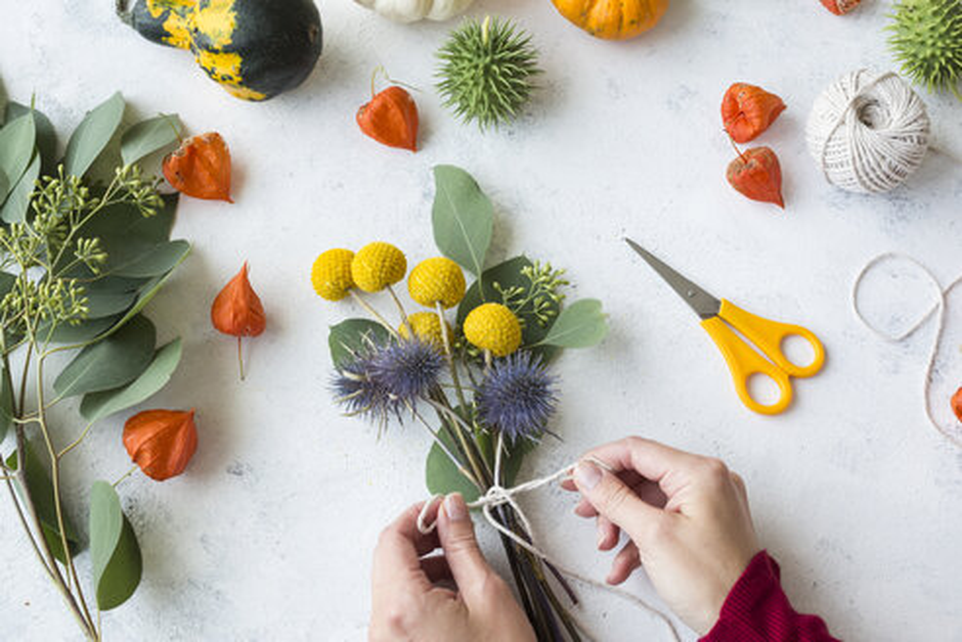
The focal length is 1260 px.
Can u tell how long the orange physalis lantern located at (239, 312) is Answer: My estimate is 7.4 cm.
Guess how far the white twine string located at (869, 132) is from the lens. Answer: The white twine string located at (869, 132) sits about 79.2 cm away.
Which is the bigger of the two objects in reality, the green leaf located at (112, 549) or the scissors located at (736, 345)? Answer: It'd be the scissors.
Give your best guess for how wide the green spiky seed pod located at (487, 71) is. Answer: Best guess: 6.9 cm.
